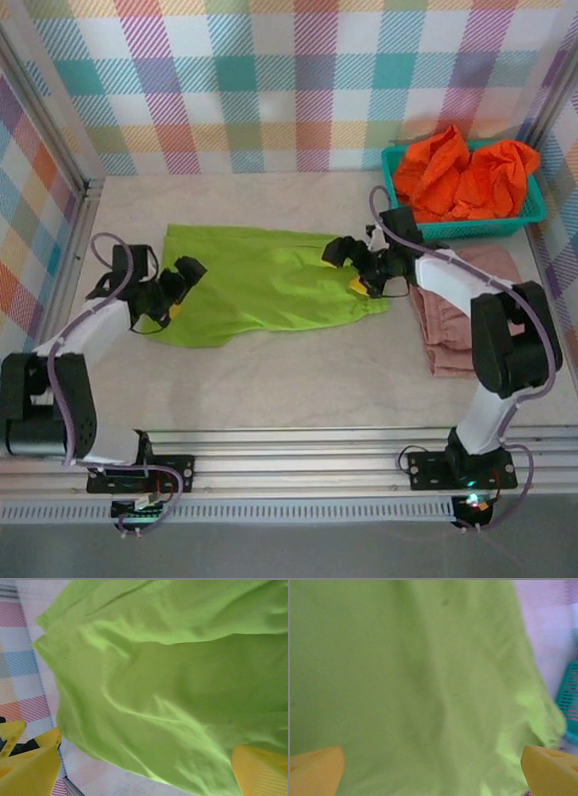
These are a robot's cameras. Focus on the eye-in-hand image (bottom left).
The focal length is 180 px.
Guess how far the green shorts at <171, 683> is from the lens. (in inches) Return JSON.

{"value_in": 5.9}

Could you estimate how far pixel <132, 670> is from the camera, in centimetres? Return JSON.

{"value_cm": 18.7}

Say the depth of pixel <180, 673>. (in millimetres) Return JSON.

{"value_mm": 144}

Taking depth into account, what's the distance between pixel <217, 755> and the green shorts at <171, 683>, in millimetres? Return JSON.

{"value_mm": 68}

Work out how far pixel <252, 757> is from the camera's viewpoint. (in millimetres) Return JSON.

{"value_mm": 76}

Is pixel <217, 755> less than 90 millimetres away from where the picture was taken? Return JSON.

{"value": false}

